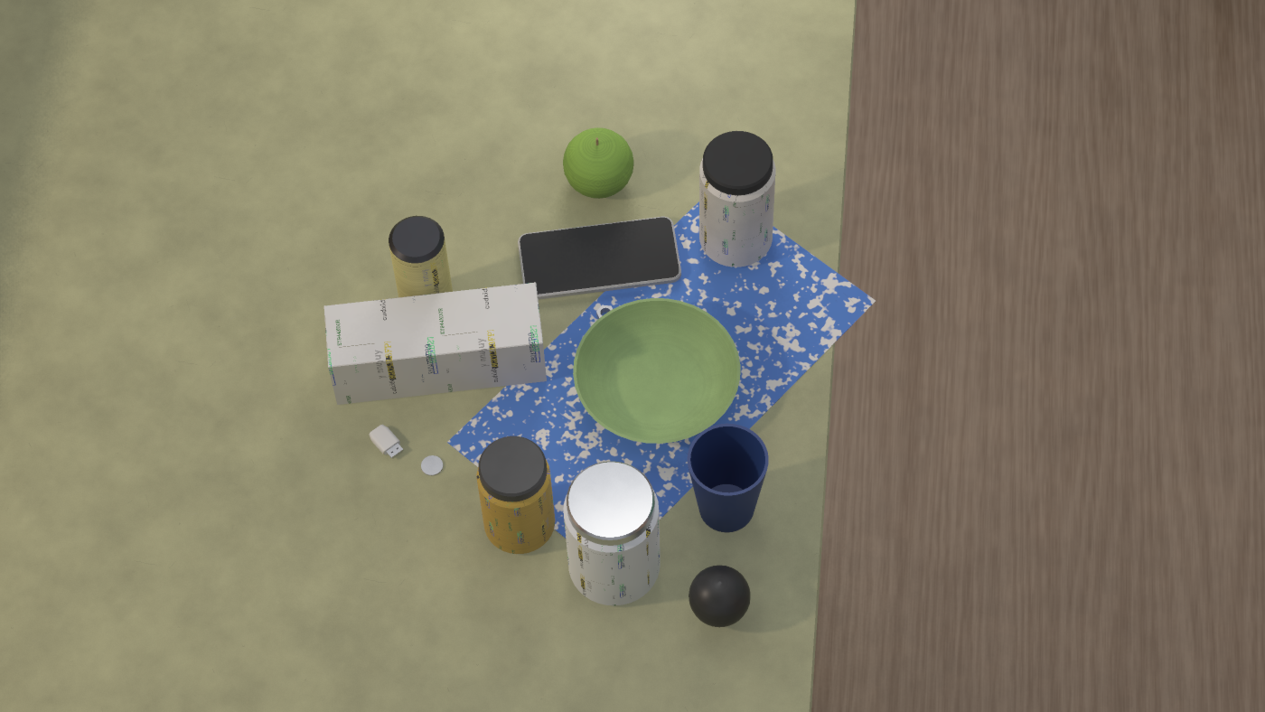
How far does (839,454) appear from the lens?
10.975ft

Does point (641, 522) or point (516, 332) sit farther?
point (516, 332)

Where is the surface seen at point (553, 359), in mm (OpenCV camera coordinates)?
(-77, 3, 2560)

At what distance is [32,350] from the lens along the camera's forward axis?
101.48 inches

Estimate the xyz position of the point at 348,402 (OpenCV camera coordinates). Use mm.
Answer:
(-275, 45, 2537)

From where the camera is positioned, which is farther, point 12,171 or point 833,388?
point 833,388

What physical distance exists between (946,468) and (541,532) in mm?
1024

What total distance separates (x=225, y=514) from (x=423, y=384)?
0.739 feet

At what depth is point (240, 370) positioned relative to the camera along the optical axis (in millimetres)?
2561

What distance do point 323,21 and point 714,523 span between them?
72.8 cm

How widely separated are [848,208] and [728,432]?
3.828 feet

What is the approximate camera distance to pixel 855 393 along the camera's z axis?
3.39 meters

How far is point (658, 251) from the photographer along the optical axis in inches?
102.76

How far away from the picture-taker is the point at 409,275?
248.7 cm

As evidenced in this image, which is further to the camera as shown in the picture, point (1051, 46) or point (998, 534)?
point (1051, 46)

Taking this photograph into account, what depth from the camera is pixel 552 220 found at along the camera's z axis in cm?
264.1

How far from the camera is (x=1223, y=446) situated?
334.0 cm
